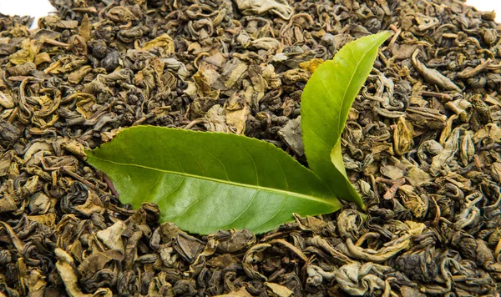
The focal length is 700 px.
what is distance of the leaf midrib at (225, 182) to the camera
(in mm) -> Maybe 139 mm.
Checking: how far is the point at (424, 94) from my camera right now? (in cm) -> Approximately 15.9 cm.
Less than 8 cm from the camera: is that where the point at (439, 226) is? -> No.
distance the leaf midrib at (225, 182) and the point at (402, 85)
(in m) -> I get 0.049 m.
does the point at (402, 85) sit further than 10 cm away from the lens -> Yes.
